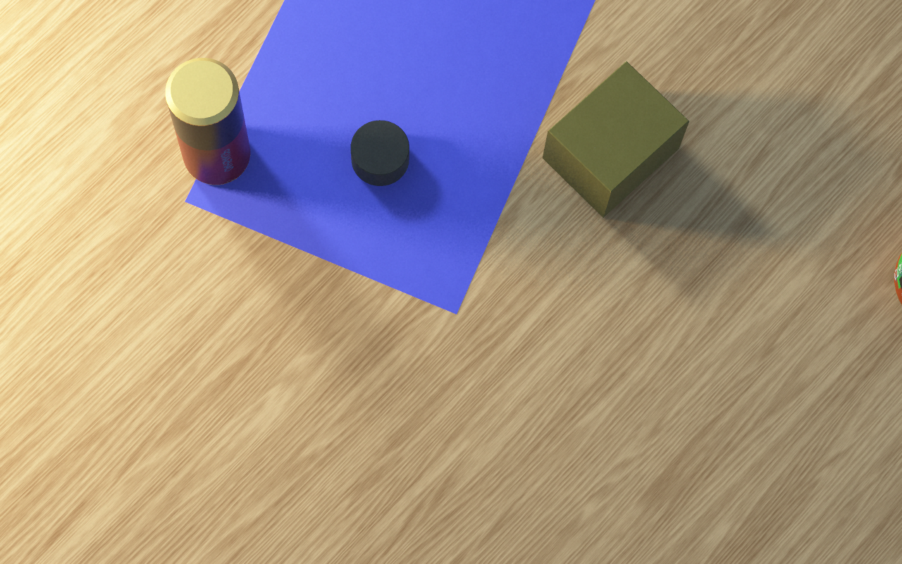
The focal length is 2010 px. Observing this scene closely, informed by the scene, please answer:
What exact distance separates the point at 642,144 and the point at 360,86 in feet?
0.77

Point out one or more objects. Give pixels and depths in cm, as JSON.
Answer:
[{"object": "cylinder", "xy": [380, 153], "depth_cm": 155.6}, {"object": "box", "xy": [614, 139], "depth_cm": 152.9}]

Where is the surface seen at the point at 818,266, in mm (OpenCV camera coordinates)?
(287, -12, 1566)

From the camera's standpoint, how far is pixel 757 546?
150.0 cm

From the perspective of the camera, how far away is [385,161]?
5.100 ft

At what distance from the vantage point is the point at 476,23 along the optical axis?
161.9 centimetres

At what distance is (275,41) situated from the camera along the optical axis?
1610 mm

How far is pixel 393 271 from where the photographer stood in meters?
1.55

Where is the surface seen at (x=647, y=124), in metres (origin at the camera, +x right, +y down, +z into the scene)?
(0.151, -0.120, 1.533)

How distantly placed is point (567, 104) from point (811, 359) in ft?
0.91

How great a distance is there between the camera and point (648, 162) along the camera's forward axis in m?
1.54

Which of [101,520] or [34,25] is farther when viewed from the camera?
[34,25]

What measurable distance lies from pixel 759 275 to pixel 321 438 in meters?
0.36

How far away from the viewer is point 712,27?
162.5 centimetres

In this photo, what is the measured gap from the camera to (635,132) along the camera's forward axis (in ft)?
5.02

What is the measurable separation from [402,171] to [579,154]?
0.14 meters
